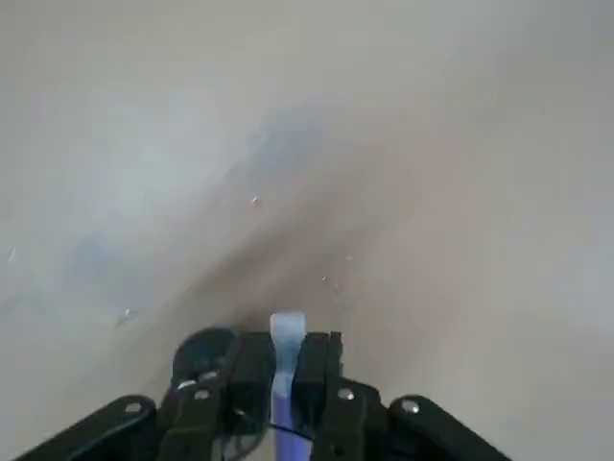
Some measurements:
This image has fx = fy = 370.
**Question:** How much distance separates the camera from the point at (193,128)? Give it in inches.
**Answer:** roughly 14.1 inches

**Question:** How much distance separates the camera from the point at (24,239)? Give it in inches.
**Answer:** roughly 13.0 inches

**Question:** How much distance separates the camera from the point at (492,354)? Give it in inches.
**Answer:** roughly 19.2 inches

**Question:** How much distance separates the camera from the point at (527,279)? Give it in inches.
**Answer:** roughly 19.3 inches

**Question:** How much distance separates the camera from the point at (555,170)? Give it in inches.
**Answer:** roughly 19.0 inches

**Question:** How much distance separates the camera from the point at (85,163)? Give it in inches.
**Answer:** roughly 13.2 inches

